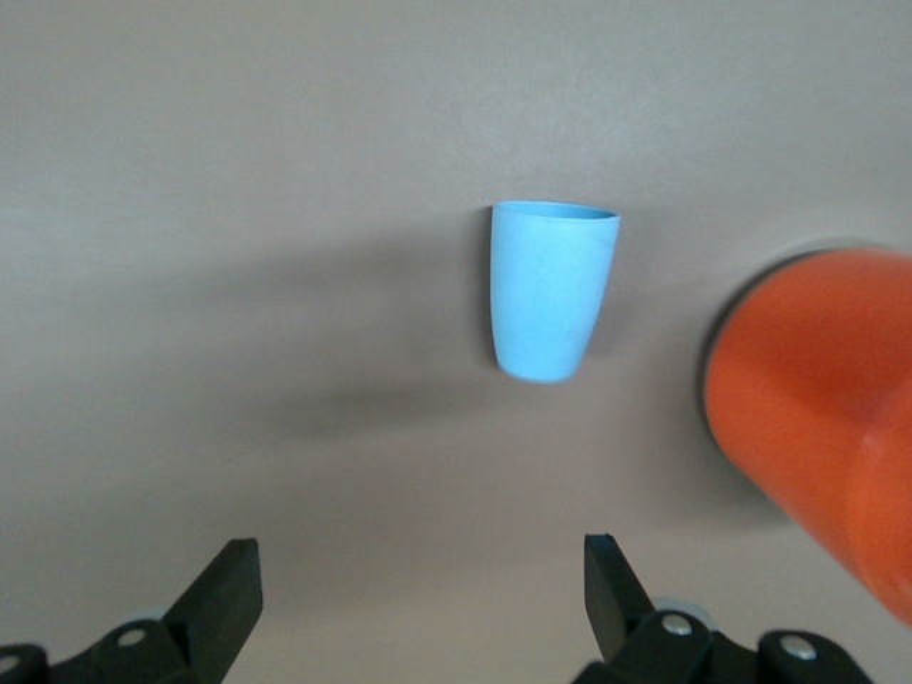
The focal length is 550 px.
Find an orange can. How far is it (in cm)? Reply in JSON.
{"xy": [808, 359], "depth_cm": 28.3}
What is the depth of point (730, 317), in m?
0.362
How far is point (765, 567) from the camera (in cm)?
42.3
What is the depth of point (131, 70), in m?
0.326
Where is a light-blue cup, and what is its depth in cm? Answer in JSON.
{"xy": [552, 248], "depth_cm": 29.5}
